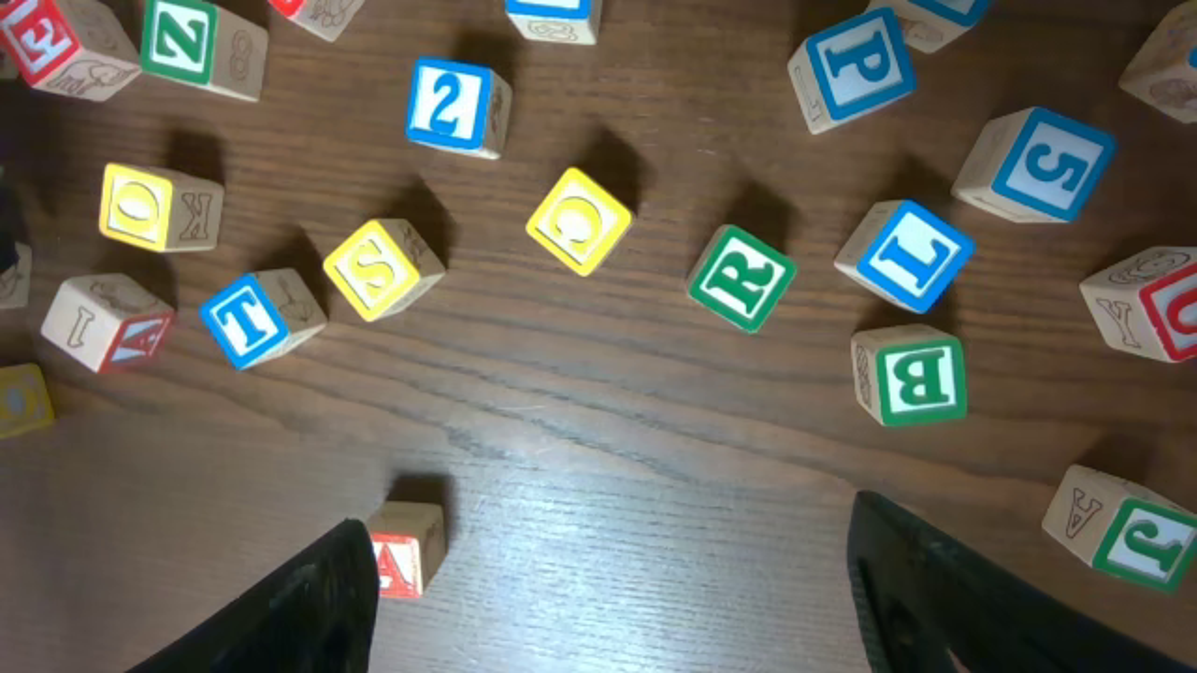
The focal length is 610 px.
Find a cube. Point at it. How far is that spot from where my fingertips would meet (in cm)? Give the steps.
Where the fingertips would meet: at (590, 556), depth ≈ 9.5 cm
Cube: at (1128, 531), depth ≈ 21.8 cm
Forward = object depth - fingertip depth = 21.8 - 9.5 = 12.3 cm
Right of the fingertips ≈ 19.5 cm
Down from the fingertips ≈ 3.7 cm
Total distance = √(forward² + right² + down²) = √(12.3² + 19.5² + 3.7²) = 23.4 cm
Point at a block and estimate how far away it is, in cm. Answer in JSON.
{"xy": [1040, 156], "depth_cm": 20.1}
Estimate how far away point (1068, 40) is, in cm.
22.1
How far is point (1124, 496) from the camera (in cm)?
22.0
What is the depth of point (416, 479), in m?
0.282
